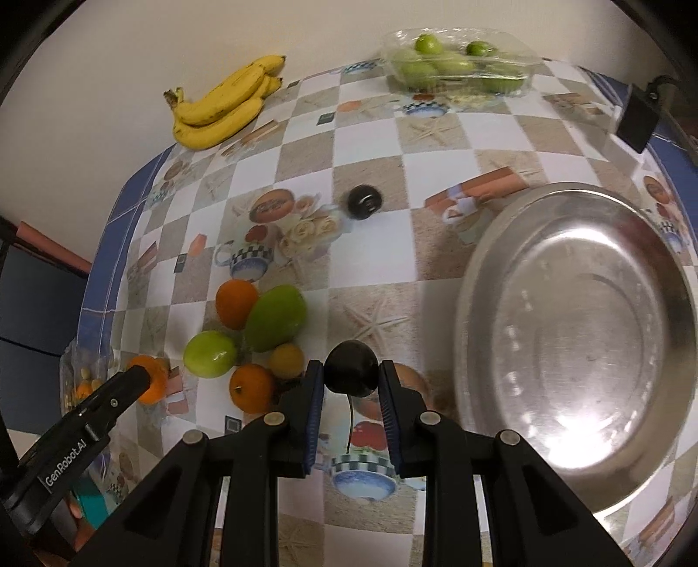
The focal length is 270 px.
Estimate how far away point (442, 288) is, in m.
0.175
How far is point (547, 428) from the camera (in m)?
0.124
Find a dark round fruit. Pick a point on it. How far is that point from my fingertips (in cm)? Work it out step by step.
Where the fingertips would meet: at (350, 373), depth ≈ 12.9 cm
Dark round fruit: at (352, 363), depth ≈ 11.8 cm
Ahead = object depth − fingertip depth = 11.8 − 12.9 = -1.1 cm
Right of the fingertips ≈ 0.1 cm
Down from the fingertips ≈ -0.8 cm
Straight-line distance = √(ahead² + right² + down²) = √((-1.1)² + 0.1² + (-0.8)²) = 1.4 cm
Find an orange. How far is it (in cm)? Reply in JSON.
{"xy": [236, 298], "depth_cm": 18.9}
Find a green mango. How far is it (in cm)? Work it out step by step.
Position in the image: (277, 317)
Opposite edges: (263, 293), (285, 342)
Size in the image = √((285 − 263)² + (342 − 293)²) = 54 px
Actual size ≈ 3.7 cm
Distance = focal length × actual size ÷ size in the image = 270 × 3.7 ÷ 54 = 18.5 cm
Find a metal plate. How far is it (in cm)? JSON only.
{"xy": [575, 327], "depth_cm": 13.5}
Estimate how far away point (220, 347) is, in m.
0.186
